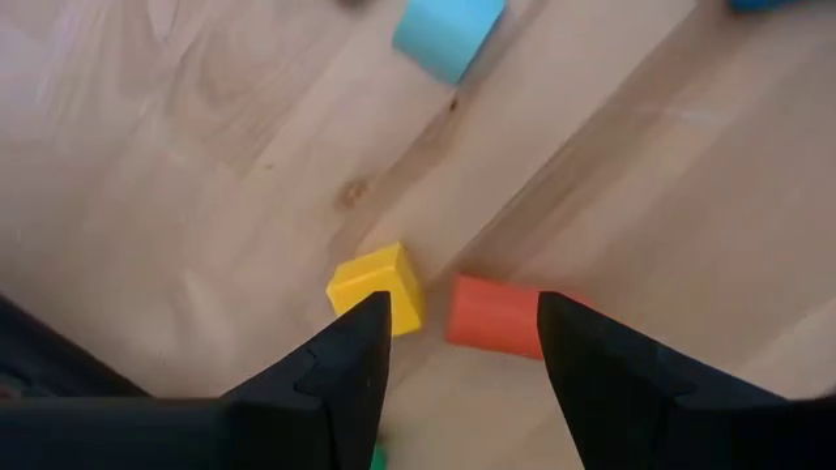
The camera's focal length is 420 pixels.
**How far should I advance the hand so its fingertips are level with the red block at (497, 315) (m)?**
0.054 m

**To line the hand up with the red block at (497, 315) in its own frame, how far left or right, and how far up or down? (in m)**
right 0.020 m, down 0.032 m

